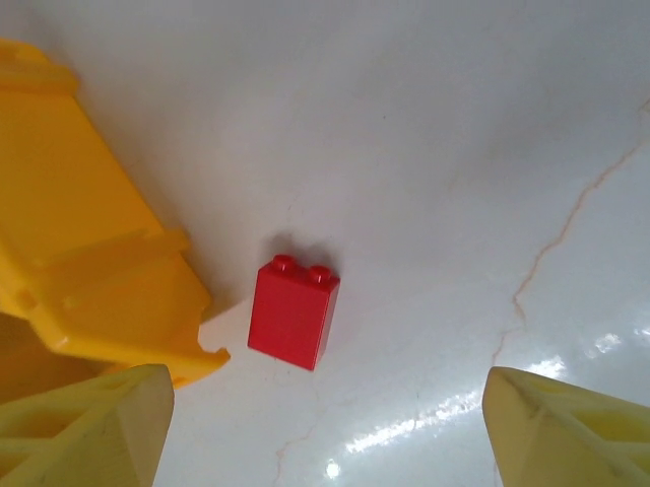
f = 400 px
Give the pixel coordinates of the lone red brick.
(296, 311)
